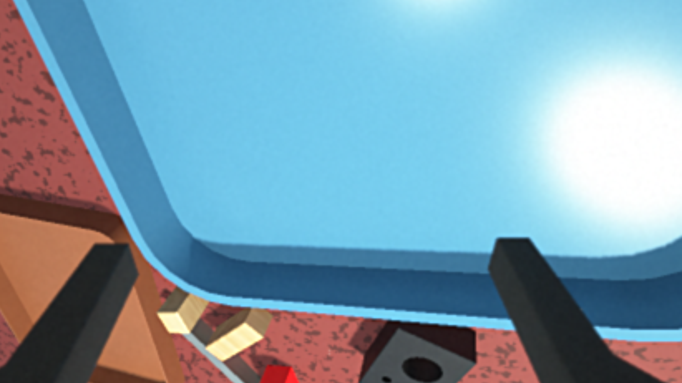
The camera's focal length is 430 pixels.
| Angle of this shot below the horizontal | 53 degrees |
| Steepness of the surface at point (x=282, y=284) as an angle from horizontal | 90 degrees |
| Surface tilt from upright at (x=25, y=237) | 90 degrees |
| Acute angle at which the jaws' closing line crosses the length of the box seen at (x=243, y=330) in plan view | 48 degrees |
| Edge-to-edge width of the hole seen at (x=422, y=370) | 0.026 m |
